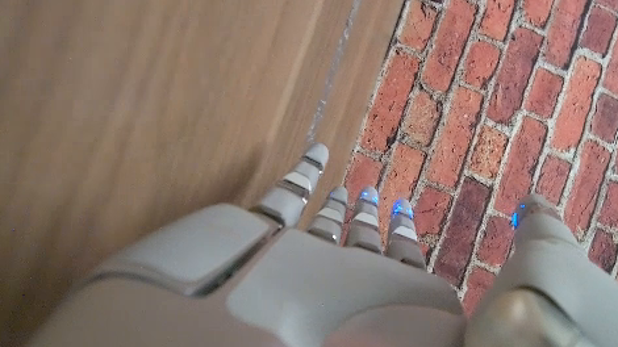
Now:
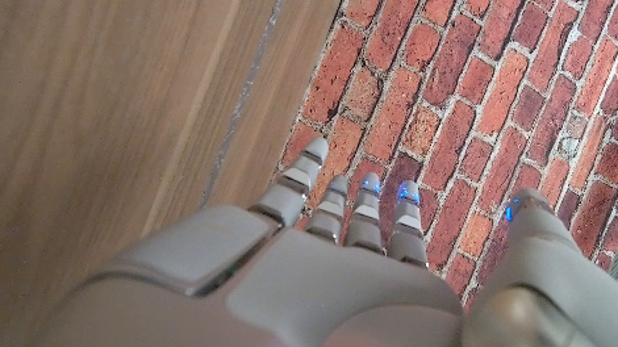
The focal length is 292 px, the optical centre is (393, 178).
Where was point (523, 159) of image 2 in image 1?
[610, 175]
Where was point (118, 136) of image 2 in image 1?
[204, 144]
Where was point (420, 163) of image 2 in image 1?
[489, 187]
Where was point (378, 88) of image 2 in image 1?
[437, 111]
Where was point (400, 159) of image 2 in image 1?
[467, 185]
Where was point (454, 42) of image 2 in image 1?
[516, 56]
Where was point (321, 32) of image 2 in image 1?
[377, 61]
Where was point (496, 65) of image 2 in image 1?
[565, 74]
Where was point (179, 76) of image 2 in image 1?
[266, 80]
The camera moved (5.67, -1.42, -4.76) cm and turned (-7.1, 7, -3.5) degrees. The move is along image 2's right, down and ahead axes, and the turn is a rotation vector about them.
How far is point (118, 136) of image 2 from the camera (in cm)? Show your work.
In image 1: (204, 144)
Lens distortion: small
Without the rotation = (204, 144) rotated by (7.1, -7, 3.5) degrees = (147, 87)
Parallax in y = 87 - 136 = -49 px
Pixels from centre = 87 - 178 = -91 px
Depth = (focal length · move down - pixels from centre · move ahead) / parallax = (292 · (-1.42) - (-91) · (-4.76)) / (-49) = (-414.64 - 433.16) / (-49) = -847.8 / (-49) = 17.3 cm
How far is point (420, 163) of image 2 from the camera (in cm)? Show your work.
In image 1: (489, 187)
Lens distortion: small
Without the rotation = (489, 187) rotated by (7.1, -7, 3.5) degrees = (451, 156)
Parallax in x = 451 - 420 = 31 px
Pixels from centre = 451 - 393 = 58 px
Depth = (focal length · move right - pixels from centre · move ahead) / parallax = (292 · 5.67 - 58 · (-4.76)) / 31 = (1655.64 - (-276.08)) / 31 = 1931.72 / 31 = 62.3 cm
